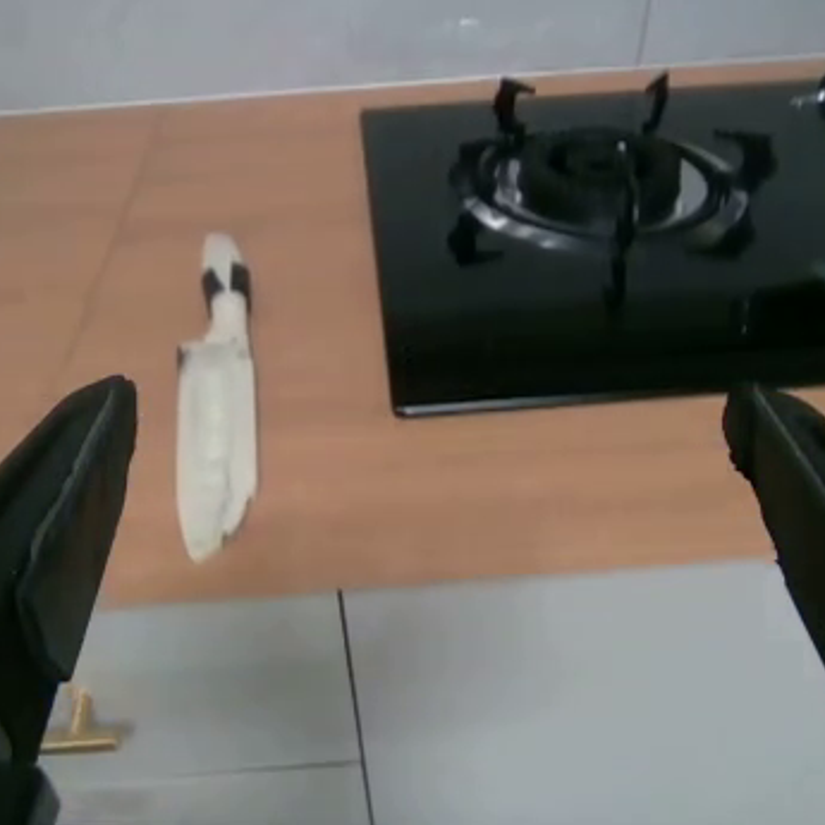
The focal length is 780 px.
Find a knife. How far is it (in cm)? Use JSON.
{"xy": [216, 398], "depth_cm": 43.4}
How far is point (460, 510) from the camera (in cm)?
40.7
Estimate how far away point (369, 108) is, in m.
0.756
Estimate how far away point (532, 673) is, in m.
0.509
